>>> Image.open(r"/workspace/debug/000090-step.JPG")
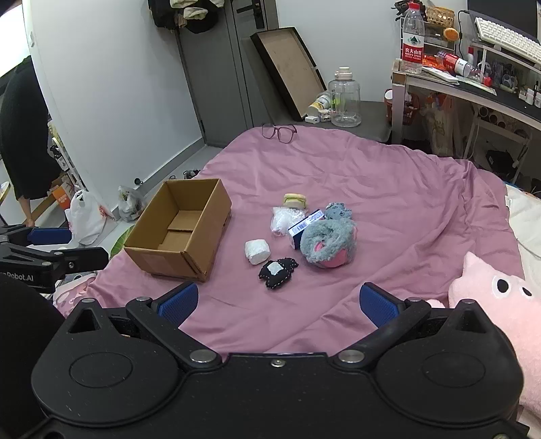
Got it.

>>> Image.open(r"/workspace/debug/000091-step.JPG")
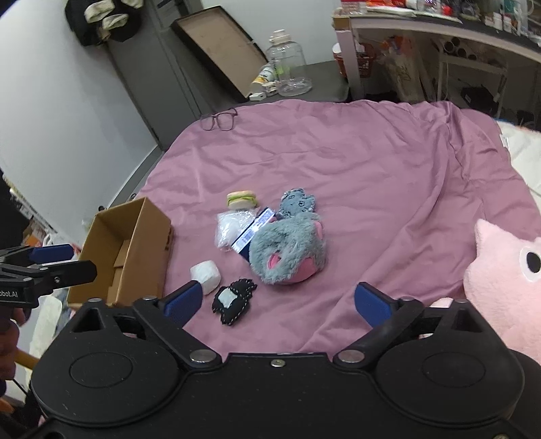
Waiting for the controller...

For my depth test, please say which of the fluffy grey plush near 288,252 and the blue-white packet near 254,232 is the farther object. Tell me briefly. Probably the blue-white packet.
